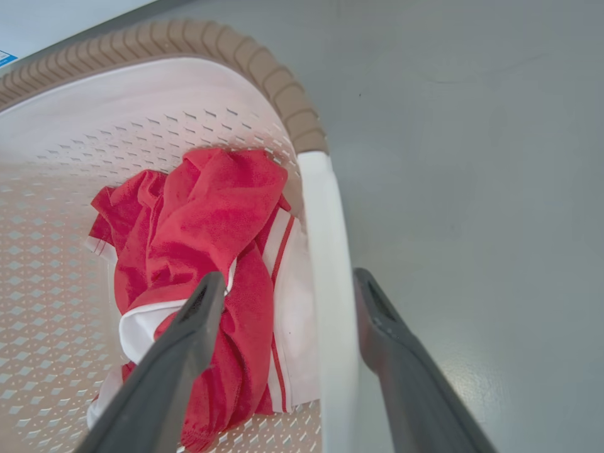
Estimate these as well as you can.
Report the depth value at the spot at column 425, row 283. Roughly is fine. The distance from the camera to the spot at column 425, row 283 is 0.21 m.
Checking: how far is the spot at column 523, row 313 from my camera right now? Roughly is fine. The depth of the spot at column 523, row 313 is 0.19 m.
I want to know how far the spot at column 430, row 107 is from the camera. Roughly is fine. The range from the camera to the spot at column 430, row 107 is 0.21 m.
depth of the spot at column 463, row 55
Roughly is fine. The spot at column 463, row 55 appears at a camera distance of 0.20 m.
